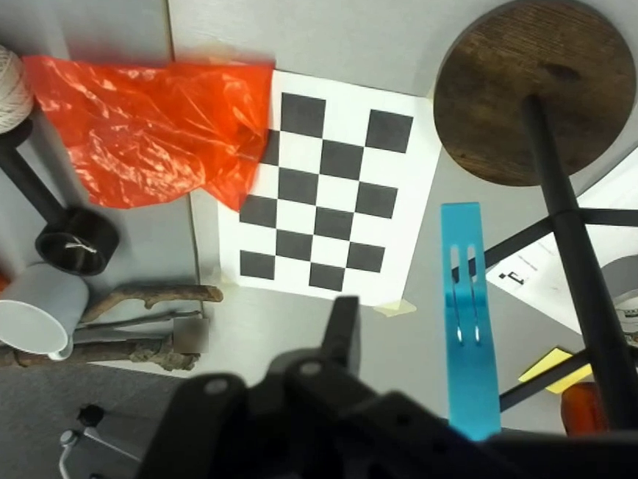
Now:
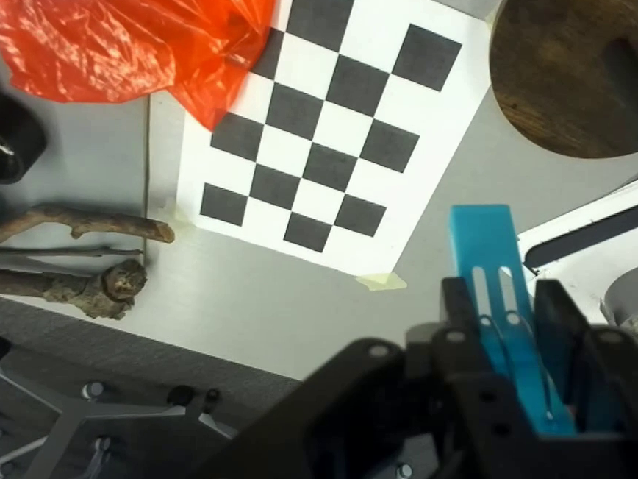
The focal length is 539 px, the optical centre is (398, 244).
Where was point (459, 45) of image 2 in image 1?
[411, 118]
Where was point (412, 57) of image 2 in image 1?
[378, 132]
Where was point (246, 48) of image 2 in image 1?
[253, 147]
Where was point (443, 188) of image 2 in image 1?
[426, 226]
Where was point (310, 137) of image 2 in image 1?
[314, 203]
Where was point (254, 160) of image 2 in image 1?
[274, 227]
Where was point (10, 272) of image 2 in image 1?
[102, 343]
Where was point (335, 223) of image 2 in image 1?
[347, 266]
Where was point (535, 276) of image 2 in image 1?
[521, 285]
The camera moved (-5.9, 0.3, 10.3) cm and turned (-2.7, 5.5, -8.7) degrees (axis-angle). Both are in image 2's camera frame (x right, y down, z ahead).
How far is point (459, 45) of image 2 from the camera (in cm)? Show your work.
In image 1: (411, 118)
Lens distortion: small
Corrected for the turn = (411, 118) rotated by (2.7, -5.5, 8.7) degrees = (380, 90)
Shift in x = 380 - 459 = -79 px
Pixels from centre = 380 - 398 = -18 px
Depth = (focal length × move right - pixels from centre × move ahead) / shift = (539 × (-5.9) - (-18) × 10.3) / (-79) = (-3180.1 - (-185.4)) / (-79) = -2994.7 / (-79) = 37.9 cm
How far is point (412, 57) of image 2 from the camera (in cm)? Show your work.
In image 1: (378, 132)
Lens distortion: small
Corrected for the turn = (378, 132) rotated by (2.7, -5.5, 8.7) degrees = (345, 99)
Shift in x = 345 - 412 = -67 px
Pixels from centre = 345 - 398 = -53 px
Depth = (focal length × move right - pixels from centre × move ahead) / shift = (539 × (-5.9) - (-53) × 10.3) / (-67) = (-3180.1 - (-545.9)) / (-67) = -2634.2 / (-67) = 39.3 cm
